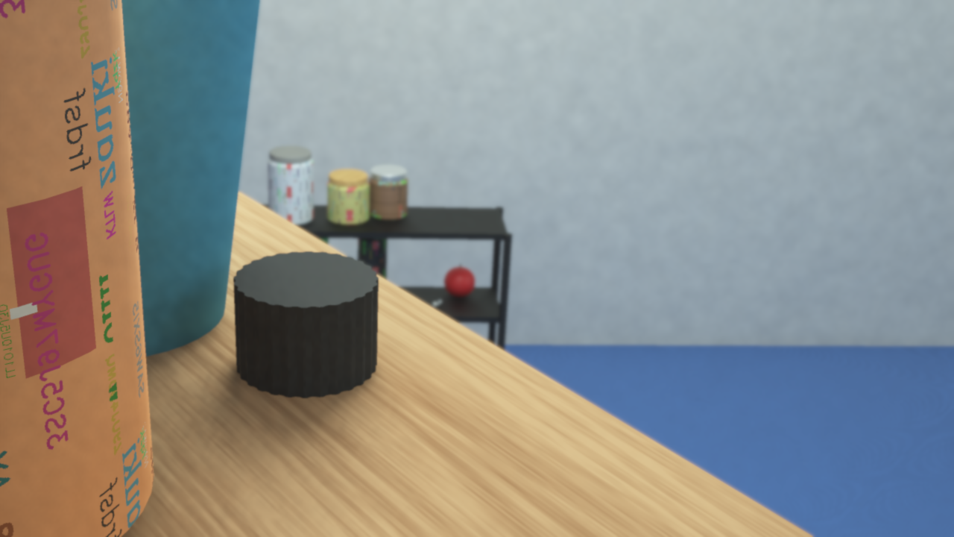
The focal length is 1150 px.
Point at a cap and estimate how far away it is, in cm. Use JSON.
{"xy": [305, 324], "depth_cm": 28.1}
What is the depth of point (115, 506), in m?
0.219
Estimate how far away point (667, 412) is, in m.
3.179
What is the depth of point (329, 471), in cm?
25.8
